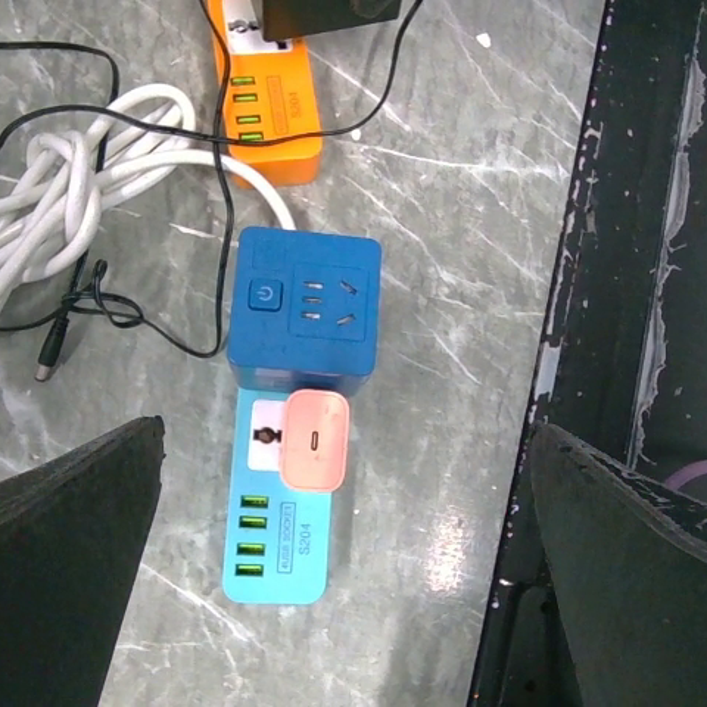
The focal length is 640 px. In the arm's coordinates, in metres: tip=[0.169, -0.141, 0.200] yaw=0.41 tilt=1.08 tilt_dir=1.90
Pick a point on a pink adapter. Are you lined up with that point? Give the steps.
Pink adapter: pixel (317, 439)
Going straight down, the gripper lands at: (316, 451)
Offset right in the image ≈ 0.000 m
Offset up in the image ≈ 0.005 m
Image right, in the arm's axes = (cos(yaw), sin(yaw)) = (cos(0.41), sin(0.41)) = (0.917, 0.399)
Image up, in the arm's axes = (-sin(yaw), cos(yaw)) = (-0.399, 0.917)
Move = offset right × image right + offset up × image up = 0.000 × (0.917, 0.399) + 0.005 × (-0.399, 0.917) = (-0.002, 0.005) m
New position = tip + move = (0.169, -0.141) + (-0.002, 0.005) = (0.167, -0.136) m
Length of the move = √((-0.002)² + 0.005²) = 0.005 m
Lined up (within 0.02 m)? 0.005 < 0.02, so yes
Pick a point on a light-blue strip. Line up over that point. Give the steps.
Light-blue strip: pixel (282, 560)
Going straight down, the gripper lands at: (316, 451)
Offset right in the image ≈ -0.013 m
Offset up in the image ≈ -0.049 m
Image right, in the arm's axes = (cos(yaw), sin(yaw)) = (cos(0.41), sin(0.41)) = (0.917, 0.399)
Image up, in the arm's axes = (-sin(yaw), cos(yaw)) = (-0.399, 0.917)
Move = offset right × image right + offset up × image up = -0.013 × (0.917, 0.399) + (-0.049) × (-0.399, 0.917) = (0.008, -0.050) m
New position = tip + move = (0.169, -0.141) + (0.008, -0.050) = (0.177, -0.191) m
Length of the move = √(0.008² + (-0.050)²) = 0.051 m
Already lined up (within 0.02 m)? 0.051 ≥ 0.02, so no
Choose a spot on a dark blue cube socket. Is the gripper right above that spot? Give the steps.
Dark blue cube socket: pixel (307, 310)
Going straight down, the gripper lands at: (316, 451)
Offset right in the image ≈ -0.006 m
Offset up in the image ≈ 0.056 m
Image right, in the arm's axes = (cos(yaw), sin(yaw)) = (cos(0.41), sin(0.41)) = (0.917, 0.399)
Image up, in the arm's axes = (-sin(yaw), cos(yaw)) = (-0.399, 0.917)
Move = offset right × image right + offset up × image up = -0.006 × (0.917, 0.399) + 0.056 × (-0.399, 0.917) = (-0.028, 0.049) m
New position = tip + move = (0.169, -0.141) + (-0.028, 0.049) = (0.141, -0.092) m
Length of the move = √((-0.028)² + 0.049²) = 0.056 m
Lined up (within 0.02 m)? 0.056 ≥ 0.02, so no
